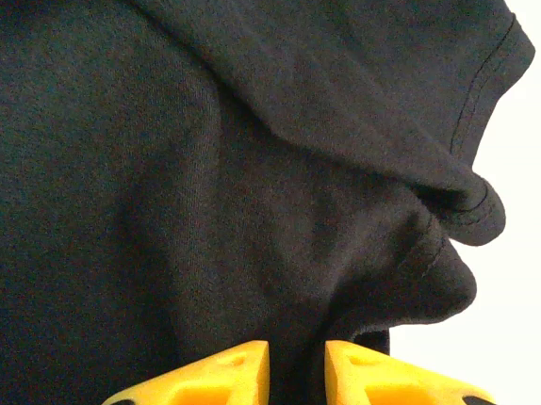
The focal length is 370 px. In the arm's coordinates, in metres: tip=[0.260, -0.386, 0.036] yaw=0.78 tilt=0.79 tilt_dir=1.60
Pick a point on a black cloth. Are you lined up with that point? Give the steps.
Black cloth: pixel (234, 168)
Where the gripper would land if lowered vertically: (282, 354)
Error right in the picture ≈ -0.014 m
Error up in the picture ≈ 0.049 m
Picture right, in the arm's axes = (cos(yaw), sin(yaw)) = (cos(0.78), sin(0.78)) = (0.711, 0.703)
Picture up, in the arm's axes = (-sin(yaw), cos(yaw)) = (-0.703, 0.711)
Move = error right * picture right + error up * picture up = -0.014 * (0.711, 0.703) + 0.049 * (-0.703, 0.711) = (-0.044, 0.025) m
New position = tip + move = (0.260, -0.386) + (-0.044, 0.025) = (0.216, -0.361) m
Length of the move = sqrt((-0.044)^2 + 0.025^2) = 0.051 m
Lined up (within 0.02 m)? 0.051 >= 0.02, so no
